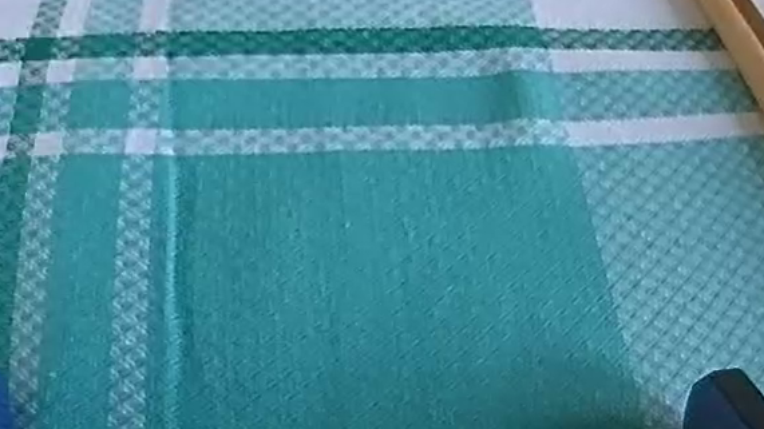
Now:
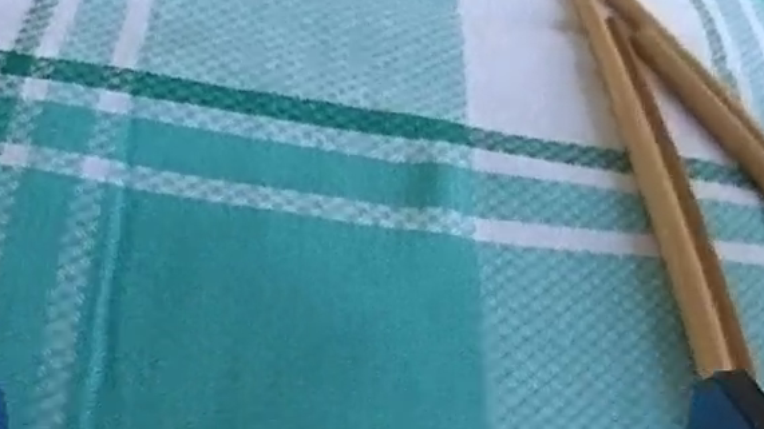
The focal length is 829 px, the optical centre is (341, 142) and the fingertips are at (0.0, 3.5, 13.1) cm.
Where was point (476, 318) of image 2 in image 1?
[590, 231]
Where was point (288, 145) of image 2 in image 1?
[349, 79]
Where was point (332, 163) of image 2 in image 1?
[401, 89]
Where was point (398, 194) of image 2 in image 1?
[479, 110]
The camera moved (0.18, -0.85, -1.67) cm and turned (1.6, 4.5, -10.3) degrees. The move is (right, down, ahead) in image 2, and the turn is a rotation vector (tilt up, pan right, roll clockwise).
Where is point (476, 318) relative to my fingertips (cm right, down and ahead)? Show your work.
Same point in image 1: (590, 231)
Lens distortion: small
With the camera's turn undone = (590, 231) rotated by (-1.6, -4.5, 10.3) degrees = (500, 289)
Shift in y = 289 - 318 = -29 px
Pixels from centre = 289 - 142 = 147 px
Depth = (focal length × move down - pixels from centre × move ahead) / shift = (829 × (-0.85) - 147 × (-1.67)) / (-29) = (-704.65 - (-245.49)) / (-29) = -459.16 / (-29) = 15.8 cm
Right of the camera ≈ 2.7 cm
Down from the camera ≈ 3.5 cm
Offset = (right, down, depth) - fingertips = (2.7, 3.5, 15.8) - (0.0, 3.5, 13.1) = (2.7, 0.0, 2.7) cm
If I closed now, would that point be between the fingertips? no
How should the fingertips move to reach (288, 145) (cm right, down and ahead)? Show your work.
Same point in image 1: (349, 79)
Lens distortion: small
With the camera's turn undone = (349, 79) rotated by (-1.6, -4.5, 10.3) degrees = (293, 99)
Shift in y = 99 - 145 = -46 px
Pixels from centre = 99 - 142 = -43 px
Depth = (focal length × move down - pixels from centre × move ahead) / shift = (829 × (-0.85) - (-43) × (-1.67)) / (-46) = (-704.65 - 71.81) / (-46) = -776.46 / (-46) = 16.9 cm
Right of the camera = (x - centre x) × depth / focal length = (288 - 341) × 16.9 / 829 = -1.1 cm
Down from the camera = (y - centre y) × depth / focal length = (145 - 142) × 16.9 / 829 = 0.1 cm
Offset = (right, down, depth) - fingertips = (-1.1, 0.1, 16.9) - (0.0, 3.5, 13.1) = (-1.1, -3.4, 3.8) cm
If I closed now, would that point be between the fingertips? no
